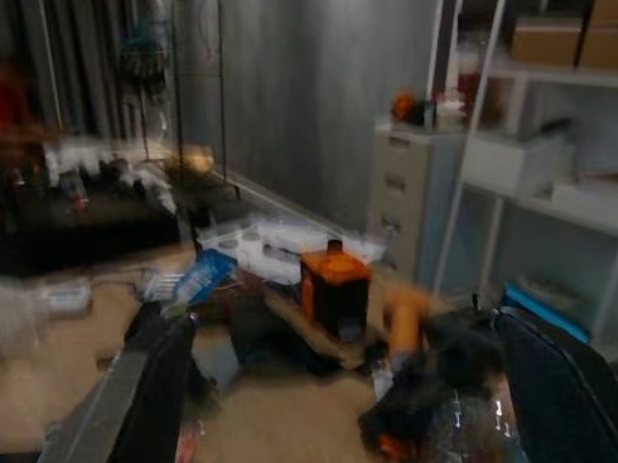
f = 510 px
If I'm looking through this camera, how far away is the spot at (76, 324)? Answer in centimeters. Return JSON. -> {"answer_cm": 70.5}
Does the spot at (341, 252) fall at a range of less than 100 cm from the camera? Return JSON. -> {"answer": true}
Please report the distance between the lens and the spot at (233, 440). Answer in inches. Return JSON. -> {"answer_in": 18.8}
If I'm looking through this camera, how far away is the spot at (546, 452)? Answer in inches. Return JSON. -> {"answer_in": 3.3}
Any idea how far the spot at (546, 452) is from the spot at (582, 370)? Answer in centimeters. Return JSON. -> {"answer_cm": 1.6}
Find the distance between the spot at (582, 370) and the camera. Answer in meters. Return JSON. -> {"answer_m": 0.078}
